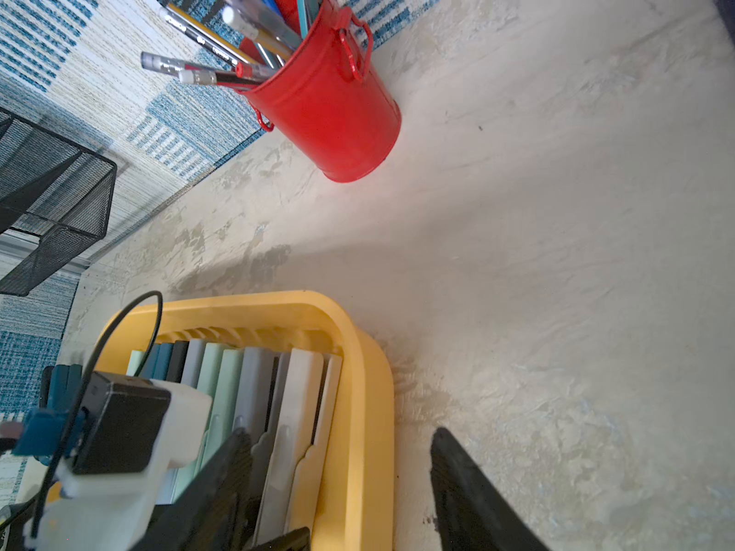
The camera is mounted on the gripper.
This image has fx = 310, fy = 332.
The spot at pixel [223, 83] is at a depth of 188 mm.
The distance separating the spot at pixel [689, 66] and the spot at pixel [319, 263] is roughly 264 mm.
Measured from the camera, the spot at pixel [375, 386] is 175 mm away.
Along the camera's viewing axis, the spot at pixel [319, 263] is 286 mm out.
The spot at pixel [530, 391] has a depth from the camera of 179 mm.
